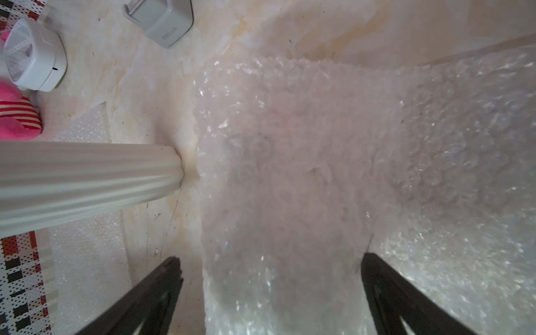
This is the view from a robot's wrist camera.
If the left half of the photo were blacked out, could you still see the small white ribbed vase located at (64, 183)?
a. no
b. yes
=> a.
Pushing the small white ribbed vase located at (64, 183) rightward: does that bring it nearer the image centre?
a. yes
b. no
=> a.
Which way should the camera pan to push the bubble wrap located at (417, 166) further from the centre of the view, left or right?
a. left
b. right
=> a.
